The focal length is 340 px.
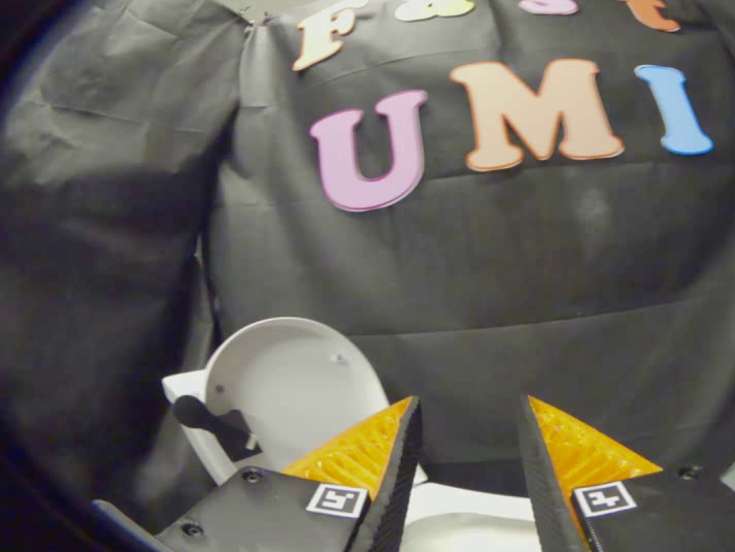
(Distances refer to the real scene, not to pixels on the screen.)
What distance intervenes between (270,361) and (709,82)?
3.764ft

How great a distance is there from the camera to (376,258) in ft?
2.345

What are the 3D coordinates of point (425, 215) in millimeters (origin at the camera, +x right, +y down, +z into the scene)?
(112, -140, 661)

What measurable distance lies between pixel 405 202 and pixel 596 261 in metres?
0.405

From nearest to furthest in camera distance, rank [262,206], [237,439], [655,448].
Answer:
[237,439] < [655,448] < [262,206]

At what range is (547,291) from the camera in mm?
563

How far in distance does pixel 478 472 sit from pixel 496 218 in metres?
0.651

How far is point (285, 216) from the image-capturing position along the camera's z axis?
31.91 inches

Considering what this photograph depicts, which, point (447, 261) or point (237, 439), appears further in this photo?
point (447, 261)

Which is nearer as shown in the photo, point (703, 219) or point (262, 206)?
point (703, 219)

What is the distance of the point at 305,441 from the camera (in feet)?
1.510

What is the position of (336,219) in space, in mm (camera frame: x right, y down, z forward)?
(-74, -144, 757)

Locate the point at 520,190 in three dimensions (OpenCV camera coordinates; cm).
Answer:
(27.9, -18.9, 57.0)

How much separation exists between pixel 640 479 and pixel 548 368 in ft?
1.983

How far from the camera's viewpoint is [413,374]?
2.210 feet

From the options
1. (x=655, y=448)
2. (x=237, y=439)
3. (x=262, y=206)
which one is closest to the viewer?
(x=237, y=439)

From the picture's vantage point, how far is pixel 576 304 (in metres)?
0.541

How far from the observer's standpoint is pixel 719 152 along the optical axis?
37.8cm

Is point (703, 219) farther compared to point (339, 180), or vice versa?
point (339, 180)

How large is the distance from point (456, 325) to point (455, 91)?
56.3 cm

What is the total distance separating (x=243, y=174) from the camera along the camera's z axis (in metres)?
0.853

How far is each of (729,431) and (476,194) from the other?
3.059ft

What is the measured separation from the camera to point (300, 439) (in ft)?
1.496
